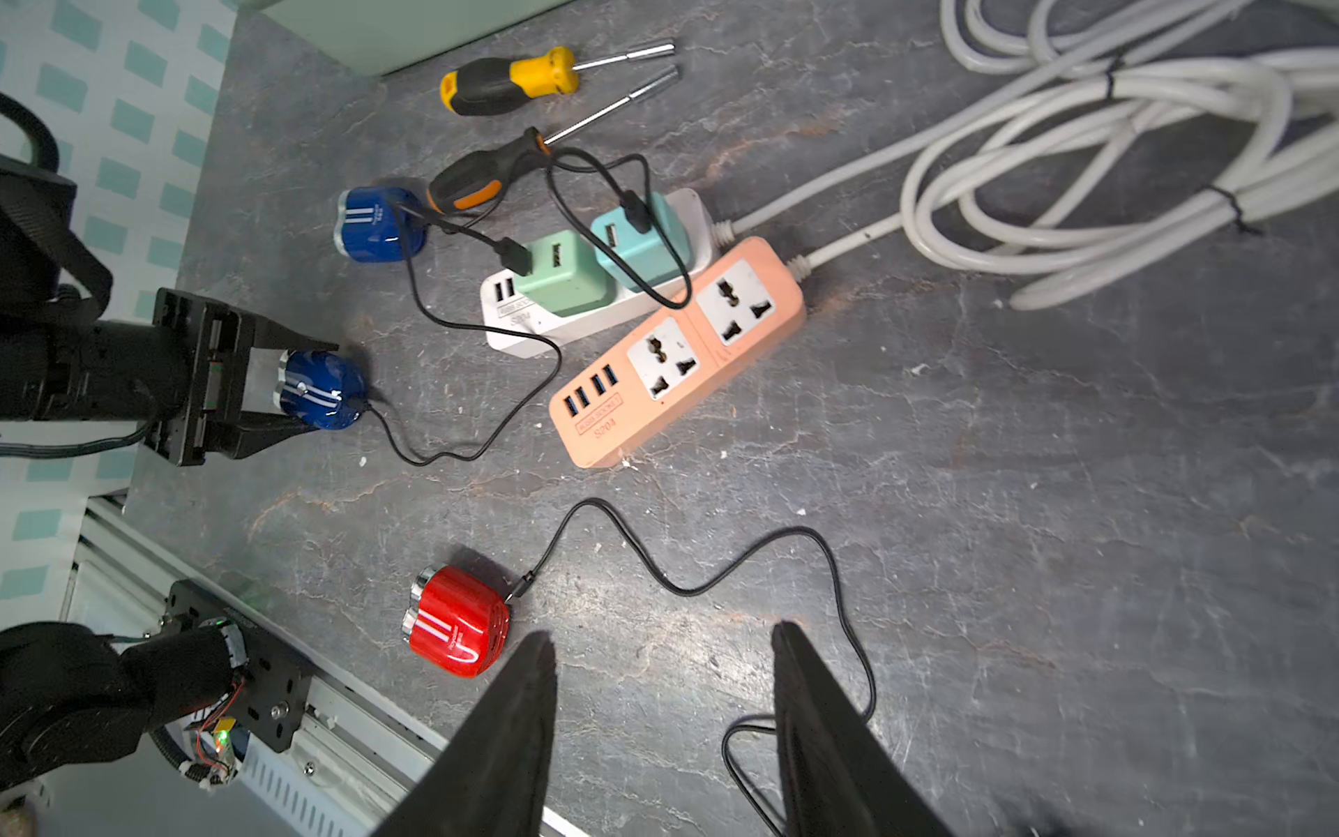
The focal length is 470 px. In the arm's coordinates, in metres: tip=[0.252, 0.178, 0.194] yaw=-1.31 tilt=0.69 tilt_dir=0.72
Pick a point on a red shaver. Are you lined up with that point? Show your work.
Red shaver: at (457, 617)
Spot straight below the gripper: (772, 548)
Error right in the image ~ -0.196 m
Error up in the image ~ -0.047 m
Image right, in the arm's axes = (cos(yaw), sin(yaw)) = (cos(-1.31), sin(-1.31)) = (0.258, -0.966)
Image up, in the arm's axes = (-sin(yaw), cos(yaw)) = (0.966, 0.258)
Move = error right * image right + error up * image up = -0.196 * (0.258, -0.966) + (-0.047) * (0.966, 0.258) = (-0.096, 0.177) m
Target = tip + move = (0.252, 0.178) + (-0.096, 0.177) = (0.156, 0.355) m
Length of the move = sqrt((-0.096)**2 + 0.177**2) = 0.201 m
Lined up (within 0.02 m)? 0.201 >= 0.02, so no
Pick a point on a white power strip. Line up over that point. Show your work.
White power strip: at (513, 312)
Spot straight below the gripper: (772, 548)
Error right in the image ~ -0.158 m
Error up in the image ~ 0.137 m
Image right, in the arm's axes = (cos(yaw), sin(yaw)) = (cos(-1.31), sin(-1.31)) = (0.258, -0.966)
Image up, in the arm's axes = (-sin(yaw), cos(yaw)) = (0.966, 0.258)
Move = error right * image right + error up * image up = -0.158 * (0.258, -0.966) + 0.137 * (0.966, 0.258) = (0.092, 0.188) m
Target = tip + move = (0.252, 0.178) + (0.092, 0.188) = (0.344, 0.366) m
Length of the move = sqrt(0.092**2 + 0.188**2) = 0.209 m
Lined up before the move (within 0.02 m)? 0.209 >= 0.02, so no
